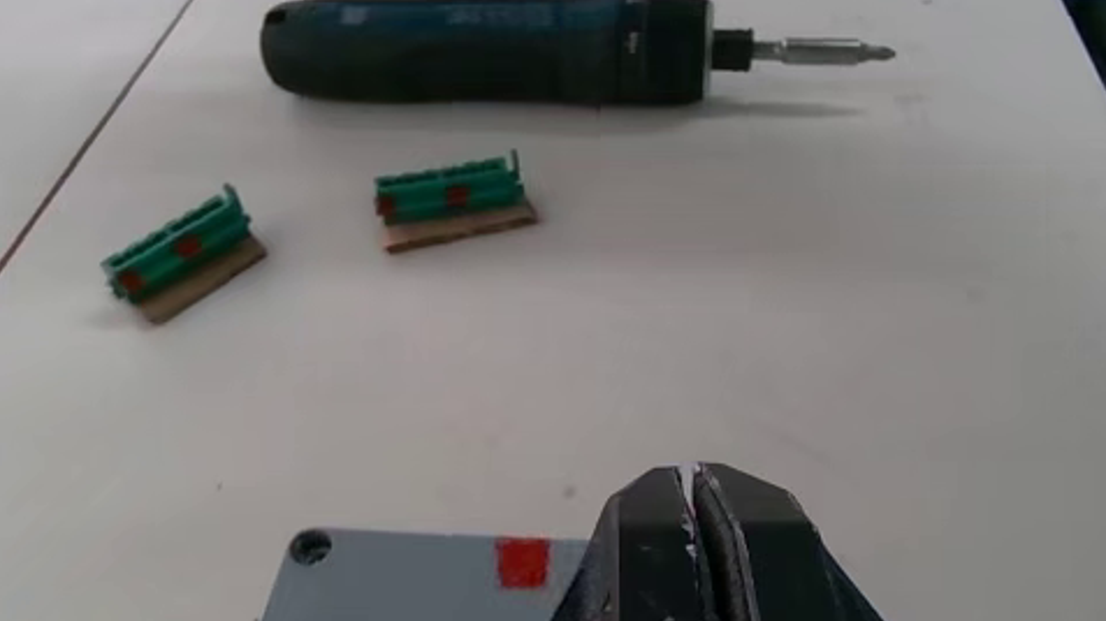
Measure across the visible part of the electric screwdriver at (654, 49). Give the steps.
Physical size ≈ 23.3 cm
Endpoints: (263, 49), (891, 49)
Size in pixels = 891 - 263 = 628 px
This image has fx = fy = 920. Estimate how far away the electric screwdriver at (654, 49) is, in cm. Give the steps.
Distance from the camera = focal length · physical size / size in pixels = 920 · 23.3 / 628 = 34.1 cm
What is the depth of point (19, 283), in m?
0.293
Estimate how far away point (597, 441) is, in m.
0.245
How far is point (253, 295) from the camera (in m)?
0.286
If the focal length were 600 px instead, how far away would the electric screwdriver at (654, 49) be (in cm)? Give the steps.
Distance from the camera = focal length · physical size / size in pixels = 600 · 23.3 / 628 = 22.3 cm
